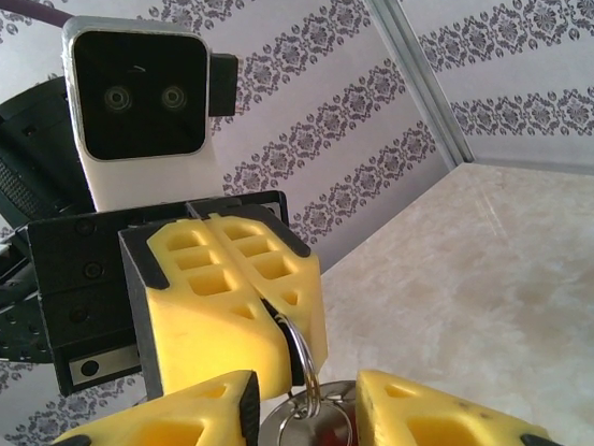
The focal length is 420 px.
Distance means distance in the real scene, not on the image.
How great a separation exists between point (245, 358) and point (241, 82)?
669mm

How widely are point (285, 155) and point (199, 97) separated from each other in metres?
0.602

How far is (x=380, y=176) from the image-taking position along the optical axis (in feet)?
2.673

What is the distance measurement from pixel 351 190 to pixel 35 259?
0.696 metres

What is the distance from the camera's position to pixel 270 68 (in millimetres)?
716

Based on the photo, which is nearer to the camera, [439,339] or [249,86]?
[439,339]

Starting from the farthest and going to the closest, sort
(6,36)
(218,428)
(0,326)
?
(6,36)
(0,326)
(218,428)

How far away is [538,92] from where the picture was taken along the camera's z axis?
0.592m

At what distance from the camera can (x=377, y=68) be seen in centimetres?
76.9

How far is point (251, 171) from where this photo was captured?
2.433 ft

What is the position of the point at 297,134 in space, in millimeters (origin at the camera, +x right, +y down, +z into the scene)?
(0, -156, 752)

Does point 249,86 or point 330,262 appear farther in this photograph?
point 330,262

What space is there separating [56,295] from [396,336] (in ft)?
1.445

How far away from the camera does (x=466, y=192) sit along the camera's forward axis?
2.289ft

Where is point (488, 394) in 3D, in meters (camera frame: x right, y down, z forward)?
(0.177, 0.159, 0.382)

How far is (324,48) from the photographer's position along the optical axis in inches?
28.92

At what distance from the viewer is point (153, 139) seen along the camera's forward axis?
15.6cm

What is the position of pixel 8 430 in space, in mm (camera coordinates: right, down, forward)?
(-487, 349, 706)

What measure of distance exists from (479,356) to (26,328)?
392 mm

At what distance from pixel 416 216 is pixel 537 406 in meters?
0.420

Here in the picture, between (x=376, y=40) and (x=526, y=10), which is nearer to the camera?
(x=526, y=10)

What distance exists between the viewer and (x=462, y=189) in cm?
71.7

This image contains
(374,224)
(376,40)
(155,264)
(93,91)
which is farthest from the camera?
(374,224)
